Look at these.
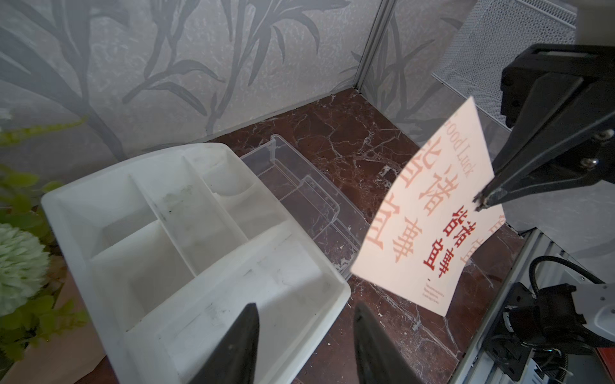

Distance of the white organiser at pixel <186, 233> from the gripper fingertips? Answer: around 19.9 centimeters
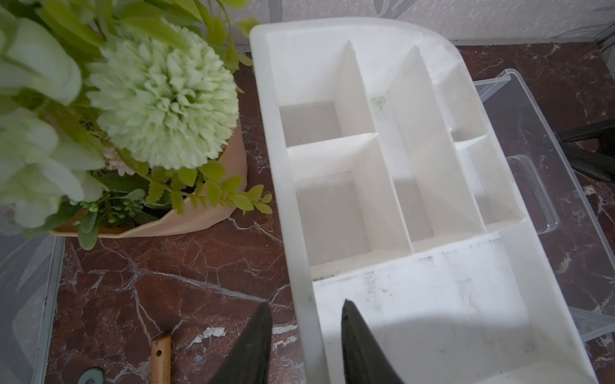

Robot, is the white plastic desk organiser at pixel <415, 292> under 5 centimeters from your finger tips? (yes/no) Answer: no
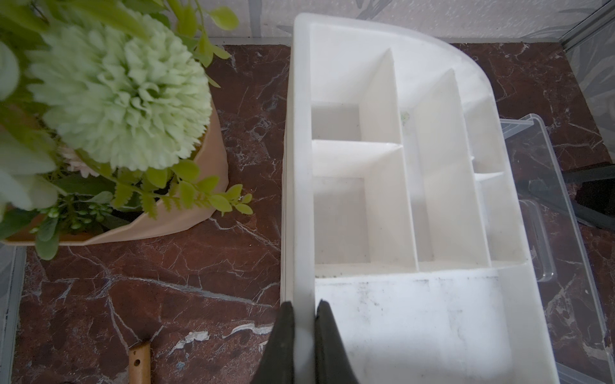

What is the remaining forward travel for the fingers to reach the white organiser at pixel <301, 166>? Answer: around 3.0 centimeters
